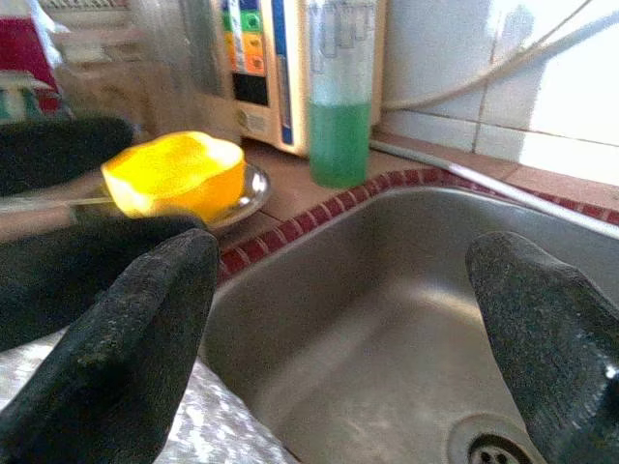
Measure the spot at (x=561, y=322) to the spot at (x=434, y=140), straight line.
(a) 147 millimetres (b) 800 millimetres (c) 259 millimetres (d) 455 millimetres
(d)

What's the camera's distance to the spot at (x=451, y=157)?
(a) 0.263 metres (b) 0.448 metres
(b)

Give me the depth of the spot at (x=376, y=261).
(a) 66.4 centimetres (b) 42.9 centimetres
(b)

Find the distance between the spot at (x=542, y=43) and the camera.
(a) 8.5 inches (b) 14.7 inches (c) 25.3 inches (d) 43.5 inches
(b)

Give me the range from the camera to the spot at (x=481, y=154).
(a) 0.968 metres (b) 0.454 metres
(b)

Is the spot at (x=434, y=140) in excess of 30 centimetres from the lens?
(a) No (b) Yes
(b)

